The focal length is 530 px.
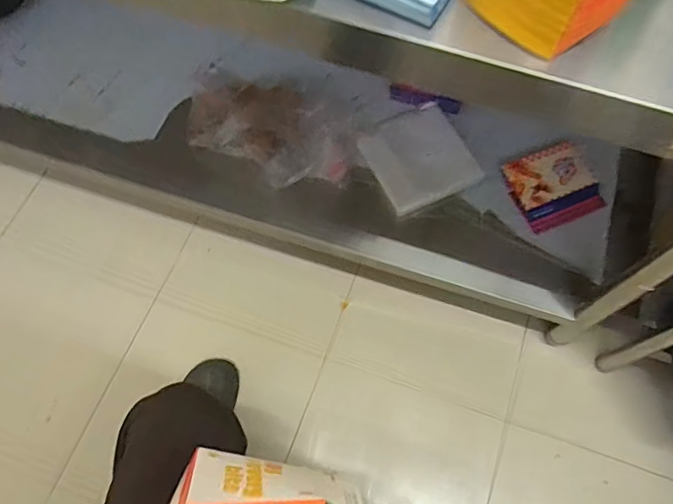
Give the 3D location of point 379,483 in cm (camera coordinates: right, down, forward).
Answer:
(8.6, 45.7, 103.3)

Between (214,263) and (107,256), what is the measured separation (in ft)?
0.956

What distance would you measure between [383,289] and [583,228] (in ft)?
1.443

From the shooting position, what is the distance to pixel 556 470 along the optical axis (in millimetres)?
1015

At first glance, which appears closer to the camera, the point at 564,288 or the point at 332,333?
the point at 564,288

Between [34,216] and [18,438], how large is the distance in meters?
0.518

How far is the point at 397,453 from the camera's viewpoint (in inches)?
41.59

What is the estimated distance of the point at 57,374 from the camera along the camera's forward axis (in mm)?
1314

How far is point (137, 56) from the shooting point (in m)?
1.225

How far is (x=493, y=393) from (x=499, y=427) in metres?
0.068

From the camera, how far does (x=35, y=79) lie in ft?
3.950

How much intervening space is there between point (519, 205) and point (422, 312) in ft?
1.014

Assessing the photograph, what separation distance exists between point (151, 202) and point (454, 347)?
2.535 feet

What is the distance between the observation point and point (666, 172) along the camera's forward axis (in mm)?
1012

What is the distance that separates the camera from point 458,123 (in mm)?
1109

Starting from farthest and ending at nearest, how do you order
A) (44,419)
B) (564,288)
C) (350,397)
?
(44,419)
(350,397)
(564,288)

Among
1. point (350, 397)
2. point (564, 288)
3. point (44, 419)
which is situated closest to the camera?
point (564, 288)

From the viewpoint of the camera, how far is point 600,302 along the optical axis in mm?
894

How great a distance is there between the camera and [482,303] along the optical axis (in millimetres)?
1109

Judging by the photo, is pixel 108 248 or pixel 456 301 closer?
pixel 456 301

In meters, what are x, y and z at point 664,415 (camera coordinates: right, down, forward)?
(0.738, 0.369, 1.136)

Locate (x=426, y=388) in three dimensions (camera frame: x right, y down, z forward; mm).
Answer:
(190, 289, 1101)

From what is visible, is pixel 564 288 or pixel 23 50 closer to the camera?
pixel 564 288
